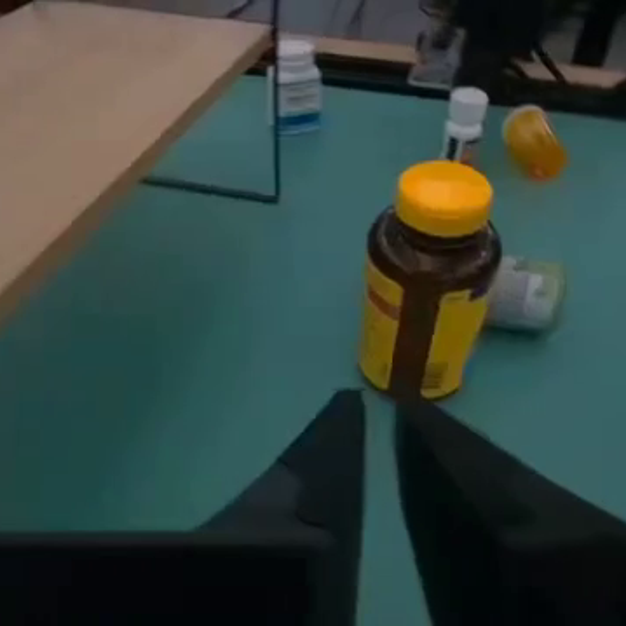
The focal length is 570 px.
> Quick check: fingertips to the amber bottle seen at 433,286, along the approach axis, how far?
17.1 cm.
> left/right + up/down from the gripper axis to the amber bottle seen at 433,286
4.1 cm right, 2.5 cm down.
